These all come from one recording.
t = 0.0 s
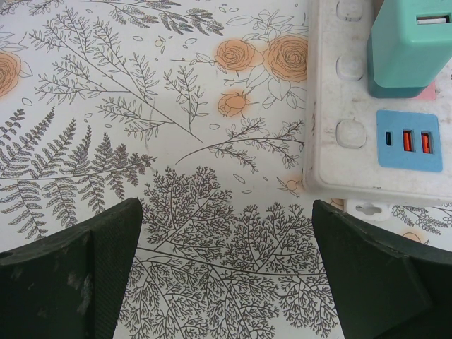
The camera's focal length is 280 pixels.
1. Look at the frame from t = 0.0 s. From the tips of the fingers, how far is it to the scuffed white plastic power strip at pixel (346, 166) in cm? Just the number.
7
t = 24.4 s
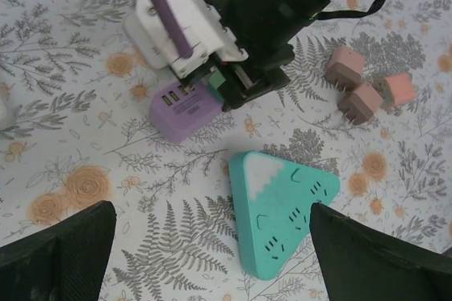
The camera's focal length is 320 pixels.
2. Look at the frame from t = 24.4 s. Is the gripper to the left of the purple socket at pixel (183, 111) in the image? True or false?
False.
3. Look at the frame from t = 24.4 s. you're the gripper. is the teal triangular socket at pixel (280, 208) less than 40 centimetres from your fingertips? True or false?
True.
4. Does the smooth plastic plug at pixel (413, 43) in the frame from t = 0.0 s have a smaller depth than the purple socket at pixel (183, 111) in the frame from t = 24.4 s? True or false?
True.
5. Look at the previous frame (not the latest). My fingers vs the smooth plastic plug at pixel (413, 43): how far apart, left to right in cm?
8 right
